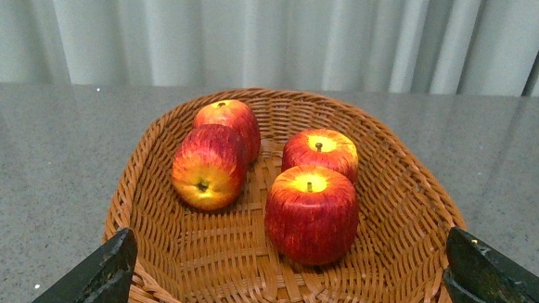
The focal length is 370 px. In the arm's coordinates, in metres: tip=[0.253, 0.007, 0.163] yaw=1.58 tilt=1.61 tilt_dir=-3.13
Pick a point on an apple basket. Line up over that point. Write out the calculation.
Apple basket: pixel (142, 208)
Spot straight below the gripper: below the picture
Offset right in the picture ≈ -0.087 m
Offset up in the picture ≈ 0.143 m
Picture right, in the arm's axes = (cos(yaw), sin(yaw)) = (cos(1.58), sin(1.58)) = (-0.009, 1.000)
Picture up, in the arm's axes = (-sin(yaw), cos(yaw)) = (-1.000, -0.009)
Move = offset right × picture right + offset up × picture up = -0.087 × (-0.009, 1.000) + 0.143 × (-1.000, -0.009) = (-0.142, -0.088) m
Target = tip + move = (0.253, 0.007) + (-0.142, -0.088) = (0.111, -0.081) m
Distance to move = √((-0.142)² + (-0.088)²) = 0.167 m
Lined up already (within 0.02 m)? 0.167 ≥ 0.02, so no
